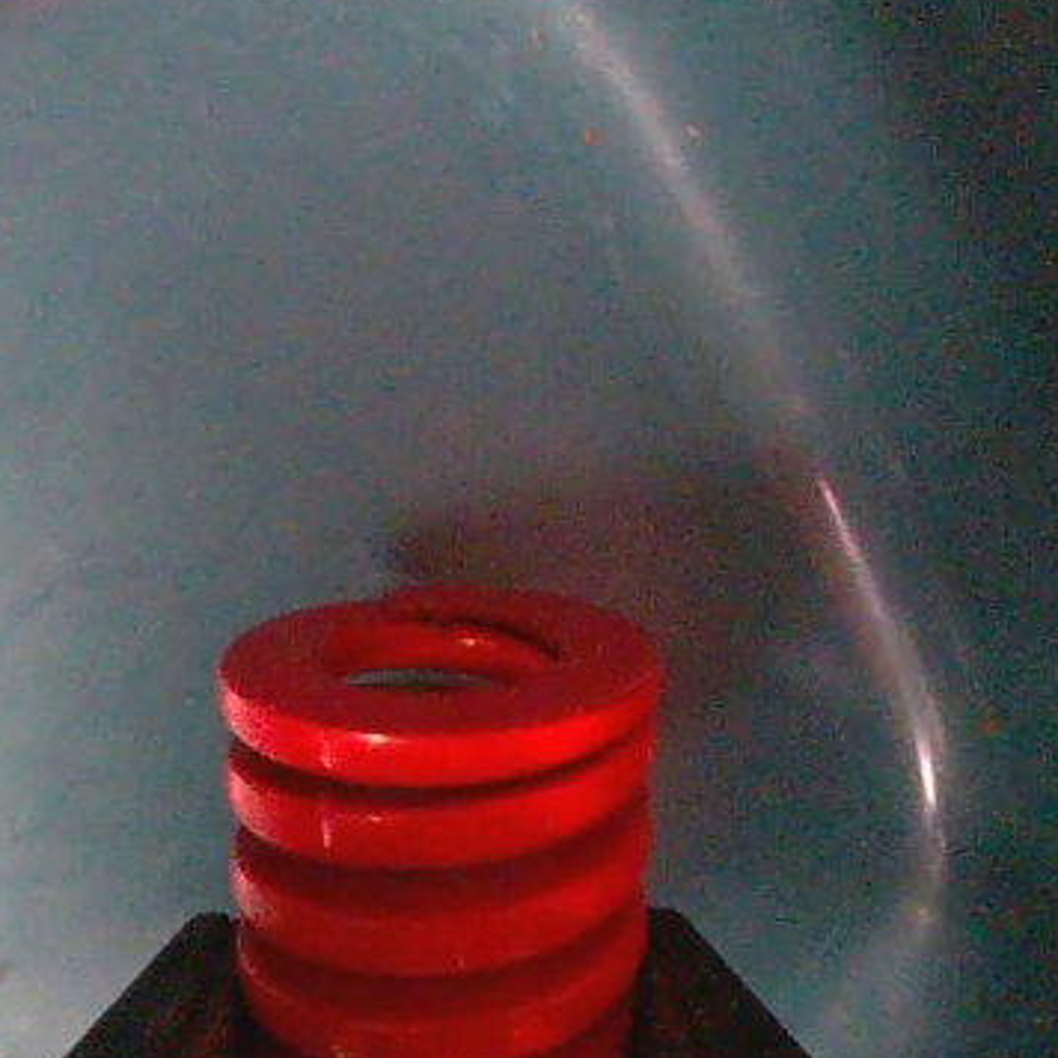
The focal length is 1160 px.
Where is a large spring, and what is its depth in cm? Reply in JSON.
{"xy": [438, 744], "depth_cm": 6.9}
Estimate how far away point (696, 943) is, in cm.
8.2
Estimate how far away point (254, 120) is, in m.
0.091
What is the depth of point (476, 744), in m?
0.069
